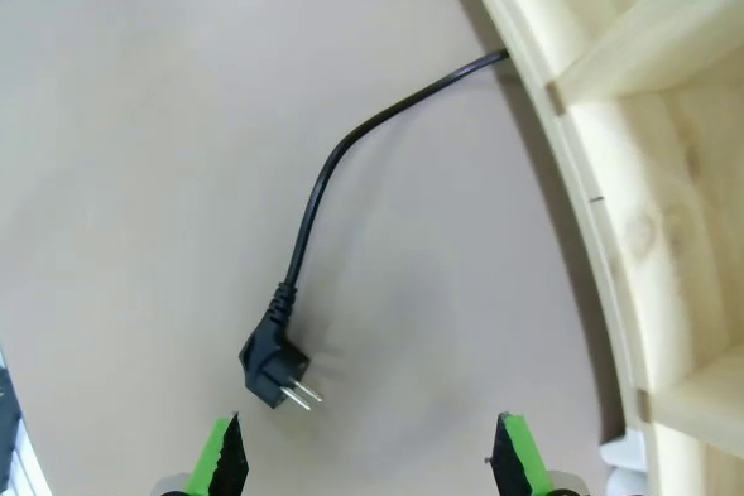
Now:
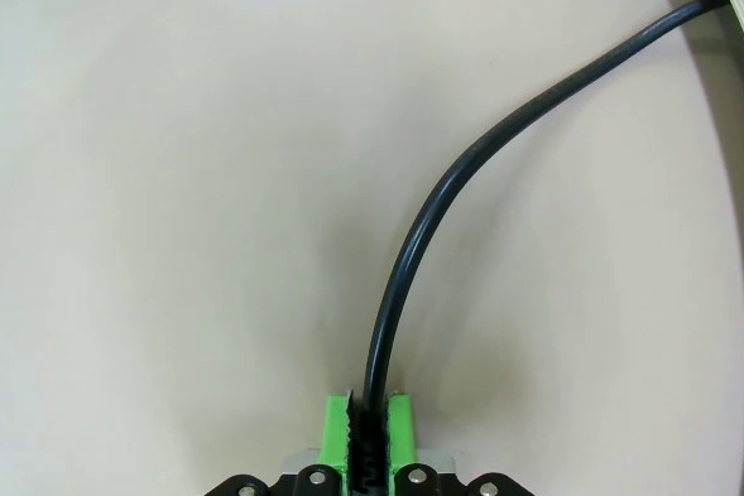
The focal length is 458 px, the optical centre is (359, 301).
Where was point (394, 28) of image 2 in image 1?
[308, 78]
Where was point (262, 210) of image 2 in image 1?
[235, 174]
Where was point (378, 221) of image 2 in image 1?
[296, 178]
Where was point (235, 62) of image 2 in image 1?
[223, 97]
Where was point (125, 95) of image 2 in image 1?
[160, 113]
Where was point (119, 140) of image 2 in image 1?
[155, 137]
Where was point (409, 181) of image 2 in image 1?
[314, 157]
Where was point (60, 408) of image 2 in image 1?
[98, 299]
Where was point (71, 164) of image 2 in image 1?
[124, 150]
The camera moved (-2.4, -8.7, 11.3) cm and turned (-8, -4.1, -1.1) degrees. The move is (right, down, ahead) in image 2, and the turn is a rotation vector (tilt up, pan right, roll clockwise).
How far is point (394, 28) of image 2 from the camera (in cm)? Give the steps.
Same point in image 1: (308, 78)
Lens distortion: too large to triangulate
Depth by eye ~ 14.1 cm
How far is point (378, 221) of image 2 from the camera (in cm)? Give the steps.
Same point in image 1: (296, 178)
Lens distortion: small
With the camera's turn undone = (296, 178) rotated by (8, 4.1, 1.1) degrees = (330, 107)
Parallax in y = 107 - 221 = -114 px
Pixels from centre = 107 - 301 = -194 px
Depth = (focal length * move down - pixels from centre * move ahead) / parallax = (458 * (-8.7) - (-194) * 11.3) / (-114) = (-3984.6 - (-2192.2)) / (-114) = -1792.4 / (-114) = 15.7 cm
